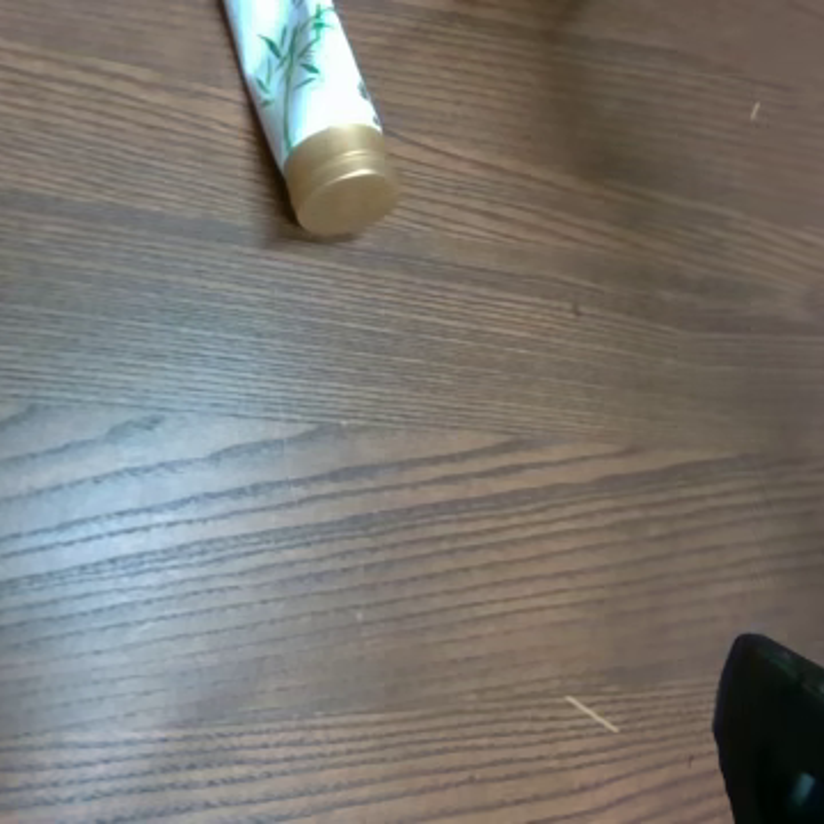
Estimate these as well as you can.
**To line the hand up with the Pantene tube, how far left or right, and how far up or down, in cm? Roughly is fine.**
It needs 1 cm left and 7 cm up.

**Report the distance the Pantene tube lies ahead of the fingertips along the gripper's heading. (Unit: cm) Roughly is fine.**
About 30 cm.

